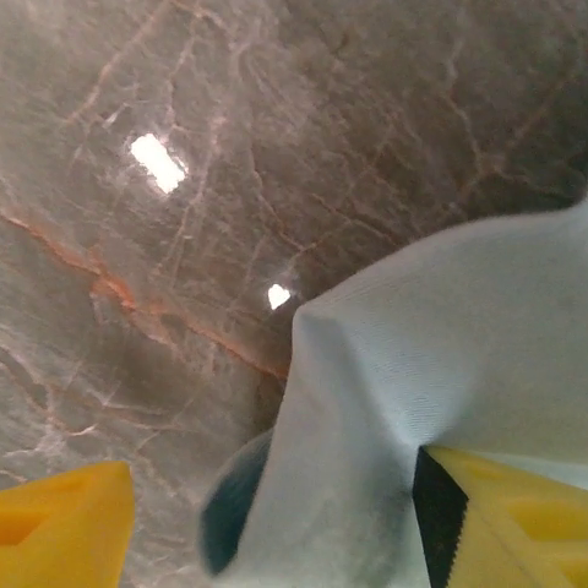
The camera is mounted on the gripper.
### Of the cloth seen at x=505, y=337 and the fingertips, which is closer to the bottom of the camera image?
the fingertips

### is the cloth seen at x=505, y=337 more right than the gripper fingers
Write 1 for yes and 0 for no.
1

